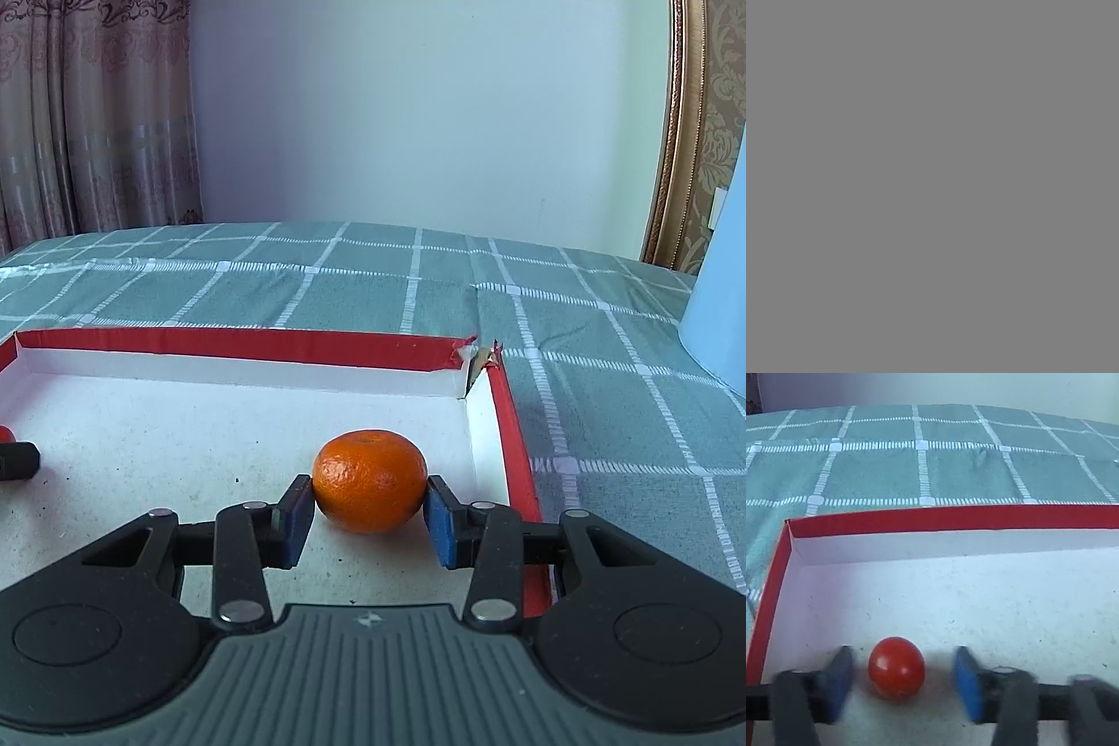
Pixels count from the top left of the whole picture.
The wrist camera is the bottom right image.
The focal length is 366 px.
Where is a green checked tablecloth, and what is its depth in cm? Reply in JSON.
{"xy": [867, 466], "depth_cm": 33.4}
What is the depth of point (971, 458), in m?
0.353
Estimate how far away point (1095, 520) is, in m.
0.230
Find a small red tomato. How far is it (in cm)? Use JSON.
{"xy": [895, 667], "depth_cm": 14.0}
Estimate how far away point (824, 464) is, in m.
0.339
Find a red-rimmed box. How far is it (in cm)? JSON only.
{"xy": [980, 515], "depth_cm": 22.2}
